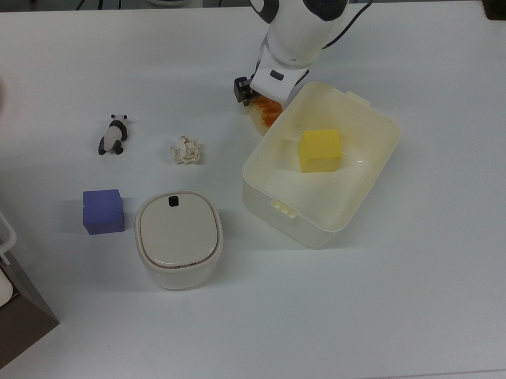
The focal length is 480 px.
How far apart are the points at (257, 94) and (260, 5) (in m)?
0.22
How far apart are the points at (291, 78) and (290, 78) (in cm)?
0.1
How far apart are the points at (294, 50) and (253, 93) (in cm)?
20.4
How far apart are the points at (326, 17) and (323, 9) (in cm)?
1.2
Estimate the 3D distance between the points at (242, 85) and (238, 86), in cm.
0.9
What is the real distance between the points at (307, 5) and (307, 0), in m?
0.006
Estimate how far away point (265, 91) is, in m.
0.76
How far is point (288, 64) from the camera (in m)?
0.75
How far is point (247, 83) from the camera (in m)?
0.87
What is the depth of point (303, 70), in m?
0.76
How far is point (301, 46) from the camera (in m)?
0.69
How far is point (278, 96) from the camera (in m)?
0.76
